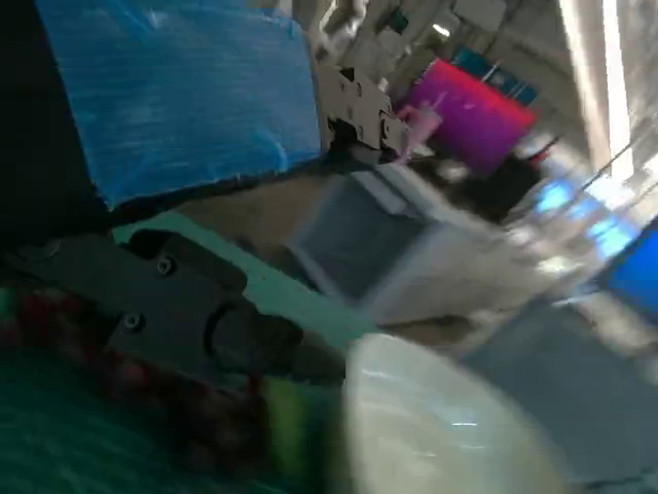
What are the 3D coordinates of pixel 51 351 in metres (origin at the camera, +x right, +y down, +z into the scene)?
(-0.149, 0.055, 0.216)

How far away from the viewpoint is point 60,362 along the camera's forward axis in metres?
0.22

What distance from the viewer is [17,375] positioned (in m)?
0.20

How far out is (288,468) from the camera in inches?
10.25

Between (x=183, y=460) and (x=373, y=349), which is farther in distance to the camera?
(x=373, y=349)

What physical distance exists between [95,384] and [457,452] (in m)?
0.33

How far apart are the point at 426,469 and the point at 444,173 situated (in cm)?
217.9

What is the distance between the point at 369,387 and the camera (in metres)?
0.34

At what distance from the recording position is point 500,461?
0.38 m

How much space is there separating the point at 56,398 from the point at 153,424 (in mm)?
51

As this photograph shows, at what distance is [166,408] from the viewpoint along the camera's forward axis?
0.23 m

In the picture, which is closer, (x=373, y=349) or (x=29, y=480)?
(x=29, y=480)

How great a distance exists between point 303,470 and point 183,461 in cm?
8.6

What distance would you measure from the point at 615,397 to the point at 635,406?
0.04 metres

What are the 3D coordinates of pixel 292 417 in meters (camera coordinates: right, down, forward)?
(-0.026, 0.124, 0.297)

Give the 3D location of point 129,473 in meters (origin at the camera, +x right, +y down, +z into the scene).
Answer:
(-0.099, 0.111, 0.198)

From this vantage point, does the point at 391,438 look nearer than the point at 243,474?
No

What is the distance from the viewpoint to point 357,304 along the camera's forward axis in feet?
6.19

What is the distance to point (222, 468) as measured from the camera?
221mm

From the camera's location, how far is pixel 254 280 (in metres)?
0.42

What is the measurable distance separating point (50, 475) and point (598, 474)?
1051mm
